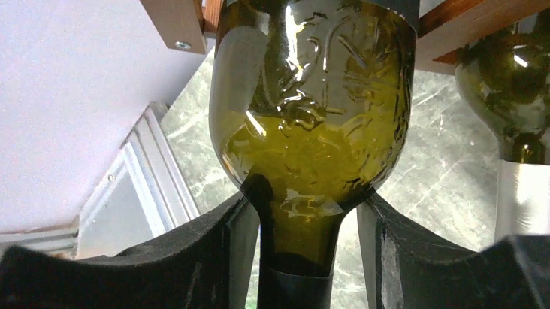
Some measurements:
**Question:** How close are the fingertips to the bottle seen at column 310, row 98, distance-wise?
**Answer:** 63 mm

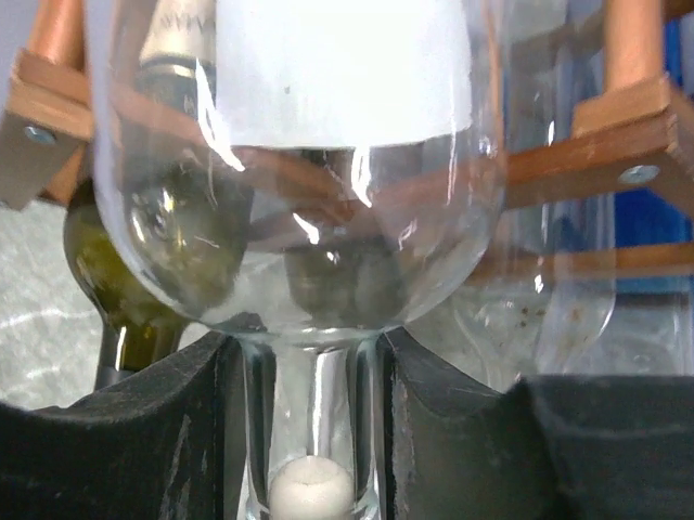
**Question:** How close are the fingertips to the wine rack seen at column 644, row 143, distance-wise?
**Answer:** 98 mm

